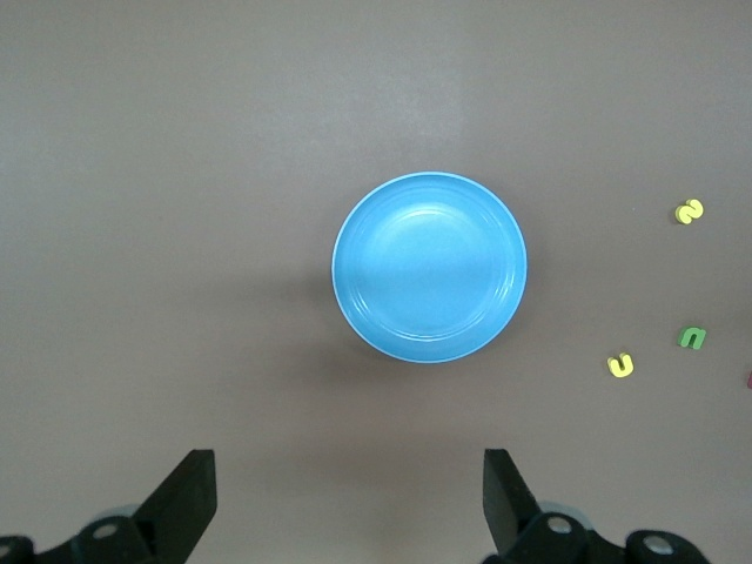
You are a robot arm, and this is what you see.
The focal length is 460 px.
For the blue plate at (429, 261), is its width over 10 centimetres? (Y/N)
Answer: Y
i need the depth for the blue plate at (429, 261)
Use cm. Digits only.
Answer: 47.7
